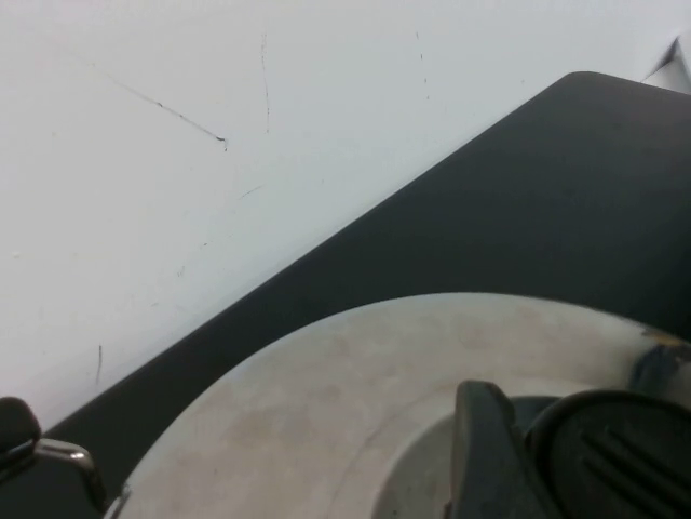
Comparing how far the surface at (100, 437) and the surface at (536, 494) are from the camera, the nearer is the surface at (536, 494).
Of the surface at (525, 476) and the surface at (116, 460), the one in front from the camera's view is the surface at (525, 476).
The offset in depth of the surface at (86, 395) relative to the surface at (668, 438) is 30.3 cm.
A straight line from the surface at (525, 476) to the surface at (116, 460) would be 33.6 cm long.
The 3D distance between the surface at (86, 395) and the surface at (100, 437) comes to 4.2 cm.
